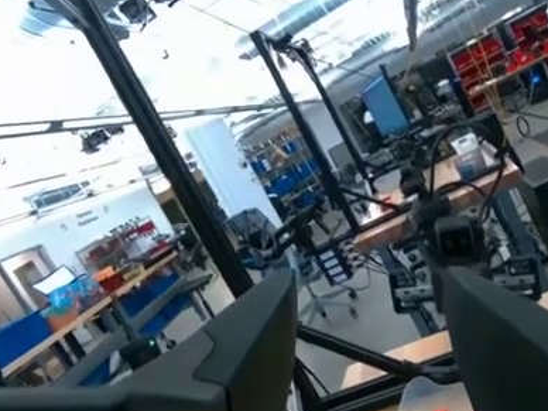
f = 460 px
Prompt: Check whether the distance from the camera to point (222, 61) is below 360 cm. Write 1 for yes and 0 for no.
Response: 0

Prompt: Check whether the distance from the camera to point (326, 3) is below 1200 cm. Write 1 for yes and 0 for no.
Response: 1

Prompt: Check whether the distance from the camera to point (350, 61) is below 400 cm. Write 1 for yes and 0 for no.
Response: 0

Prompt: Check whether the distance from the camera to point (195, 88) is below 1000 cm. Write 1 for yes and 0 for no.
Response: 1

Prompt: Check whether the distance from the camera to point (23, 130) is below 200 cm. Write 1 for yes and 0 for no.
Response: 0

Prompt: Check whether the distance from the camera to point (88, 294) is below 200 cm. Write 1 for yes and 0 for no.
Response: 0

